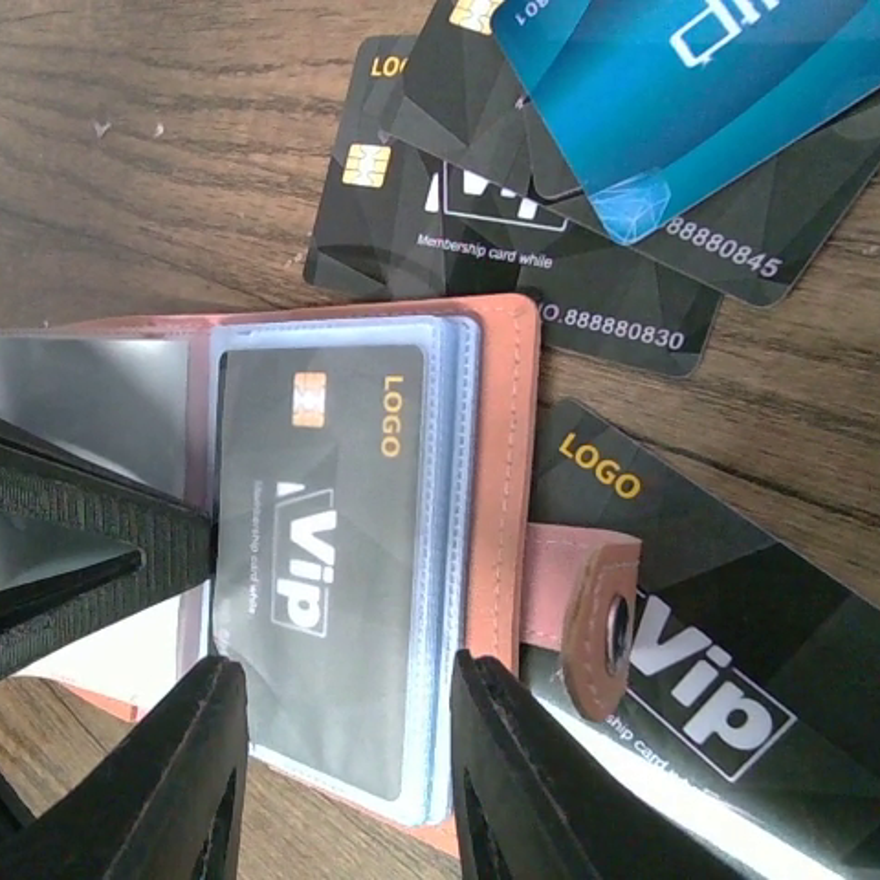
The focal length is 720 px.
Operator: If this photo were flipped vertically, would the black VIP card located at (776, 692) appear on the right or left side of the gripper?
Robot: right
Operator: Sweeping your eyes left to right across the picture, which one do you see second, the blue card located at (662, 99) or the black credit card located at (316, 508)?
Robot: the blue card
Operator: From the camera's viewpoint, should the black credit card located at (316, 508) be moved left or right to close the sideways gap to the blue card located at (662, 99)?
Robot: right
Operator: Tearing strips off a print of this image starting at its top, which of the blue card located at (662, 99) or the black VIP card located at (776, 692) is torn away first?
Robot: the blue card
